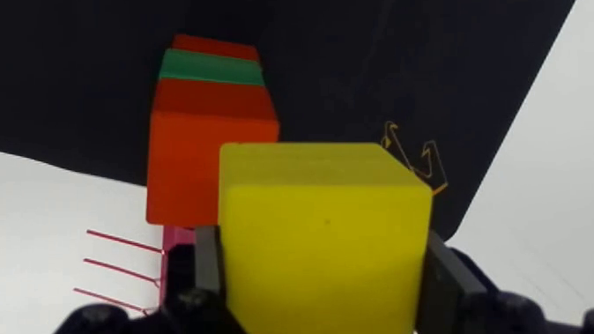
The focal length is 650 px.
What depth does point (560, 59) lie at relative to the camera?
16.61 inches

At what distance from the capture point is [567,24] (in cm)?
41.3

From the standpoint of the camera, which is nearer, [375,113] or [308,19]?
[308,19]

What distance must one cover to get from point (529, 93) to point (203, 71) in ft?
0.738

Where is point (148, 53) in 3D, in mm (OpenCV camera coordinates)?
(-89, -69, 382)

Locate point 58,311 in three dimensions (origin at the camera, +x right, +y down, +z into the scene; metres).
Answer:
(-0.176, 0.107, 0.454)

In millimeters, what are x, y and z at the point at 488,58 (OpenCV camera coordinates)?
(114, -65, 414)

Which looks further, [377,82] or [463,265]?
[377,82]

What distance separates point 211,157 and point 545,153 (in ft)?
0.907

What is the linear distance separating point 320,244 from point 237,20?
251 mm

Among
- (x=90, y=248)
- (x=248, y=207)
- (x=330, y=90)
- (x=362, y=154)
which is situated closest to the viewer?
(x=248, y=207)

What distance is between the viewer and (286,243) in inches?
6.16

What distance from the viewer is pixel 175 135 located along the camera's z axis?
24.3cm

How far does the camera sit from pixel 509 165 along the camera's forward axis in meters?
0.448

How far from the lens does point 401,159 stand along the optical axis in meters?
0.435

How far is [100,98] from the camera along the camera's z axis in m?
0.389

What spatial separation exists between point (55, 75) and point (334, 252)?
28.2 centimetres

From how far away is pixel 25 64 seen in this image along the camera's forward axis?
0.376 m

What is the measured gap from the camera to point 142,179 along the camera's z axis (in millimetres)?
416

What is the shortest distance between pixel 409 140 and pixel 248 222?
289 millimetres

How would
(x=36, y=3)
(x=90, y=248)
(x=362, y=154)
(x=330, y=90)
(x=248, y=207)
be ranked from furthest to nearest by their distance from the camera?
(x=90, y=248) > (x=330, y=90) > (x=36, y=3) > (x=362, y=154) > (x=248, y=207)

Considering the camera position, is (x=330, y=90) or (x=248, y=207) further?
(x=330, y=90)

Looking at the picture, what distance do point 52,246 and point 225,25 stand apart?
195 millimetres
